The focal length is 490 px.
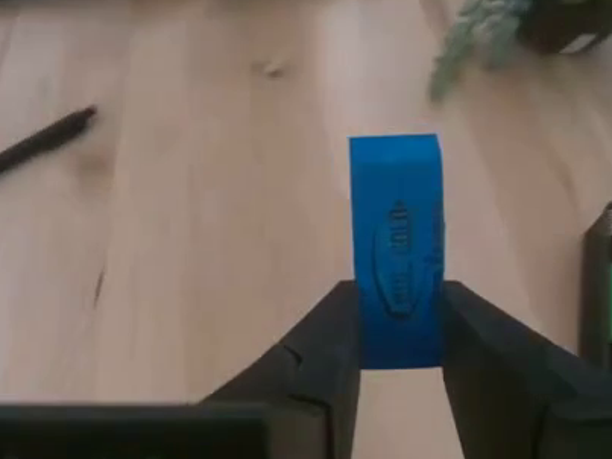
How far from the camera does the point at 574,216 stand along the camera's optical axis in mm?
284

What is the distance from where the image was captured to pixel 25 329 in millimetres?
284

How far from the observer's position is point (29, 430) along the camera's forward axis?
3.7 centimetres

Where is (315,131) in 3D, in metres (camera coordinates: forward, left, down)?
(0.335, -0.007, -0.066)

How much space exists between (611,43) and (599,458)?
0.40m

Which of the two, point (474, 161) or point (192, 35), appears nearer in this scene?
point (474, 161)

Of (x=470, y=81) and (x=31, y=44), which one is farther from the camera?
(x=31, y=44)

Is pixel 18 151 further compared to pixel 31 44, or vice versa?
pixel 31 44

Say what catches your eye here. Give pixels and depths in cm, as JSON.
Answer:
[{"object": "small blue block", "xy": [395, 237], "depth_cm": 9.9}]

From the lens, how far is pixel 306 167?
12.65 inches

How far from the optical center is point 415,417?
239mm

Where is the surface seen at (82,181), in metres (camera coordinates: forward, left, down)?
(0.331, 0.141, -0.031)

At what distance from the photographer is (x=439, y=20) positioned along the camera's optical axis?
382 millimetres

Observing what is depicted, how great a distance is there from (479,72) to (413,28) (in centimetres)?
6.7

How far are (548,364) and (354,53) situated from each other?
0.34 m

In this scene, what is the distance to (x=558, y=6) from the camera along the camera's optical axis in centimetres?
30.2

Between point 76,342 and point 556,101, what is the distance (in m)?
0.34

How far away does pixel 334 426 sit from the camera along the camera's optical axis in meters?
0.07
